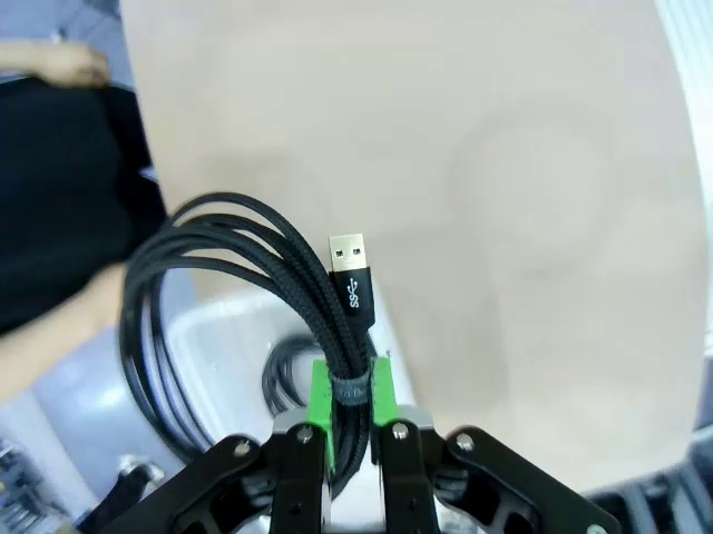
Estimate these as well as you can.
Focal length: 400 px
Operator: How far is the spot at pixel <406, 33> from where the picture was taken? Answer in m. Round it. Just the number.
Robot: 0.34
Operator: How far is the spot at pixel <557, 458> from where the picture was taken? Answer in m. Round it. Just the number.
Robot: 0.43
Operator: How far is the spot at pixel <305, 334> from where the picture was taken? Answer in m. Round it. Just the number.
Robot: 0.43
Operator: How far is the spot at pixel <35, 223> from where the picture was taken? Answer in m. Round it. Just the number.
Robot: 0.39
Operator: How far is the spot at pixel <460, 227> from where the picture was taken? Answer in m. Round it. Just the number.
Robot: 0.38
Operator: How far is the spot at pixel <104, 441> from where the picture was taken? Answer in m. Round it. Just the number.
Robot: 2.02
